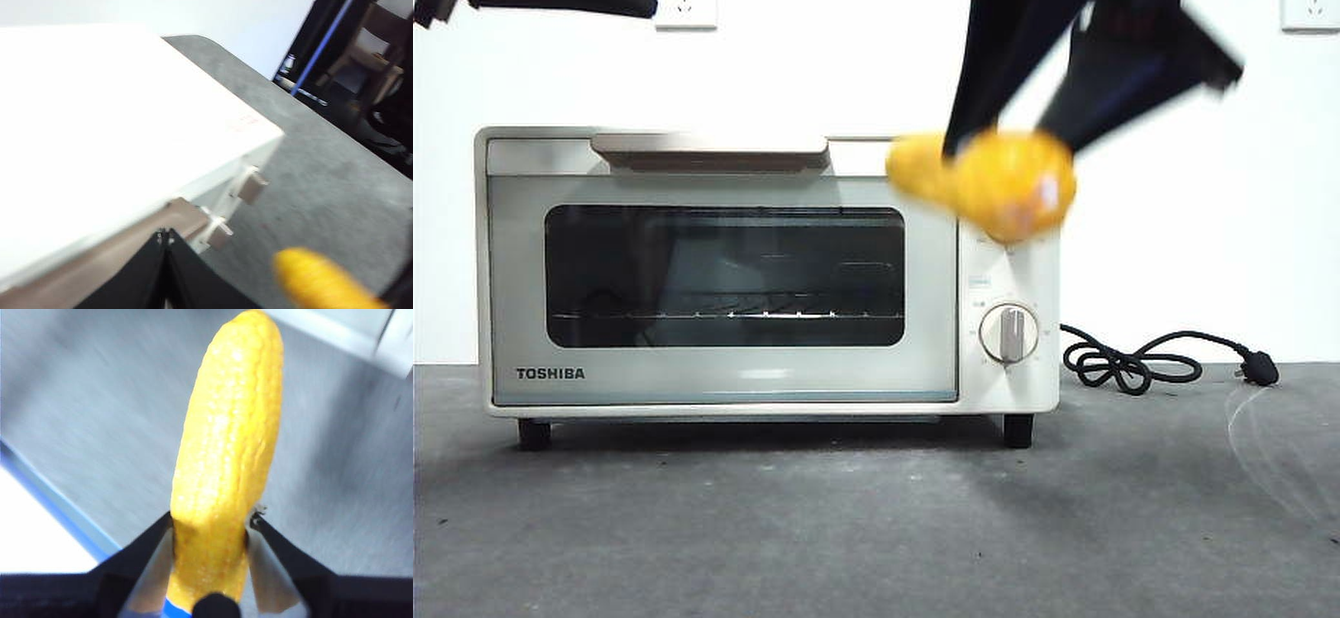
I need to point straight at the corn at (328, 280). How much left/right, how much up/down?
right: 9.9 centimetres, down: 7.6 centimetres
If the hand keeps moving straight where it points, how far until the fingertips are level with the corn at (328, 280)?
around 8.7 centimetres
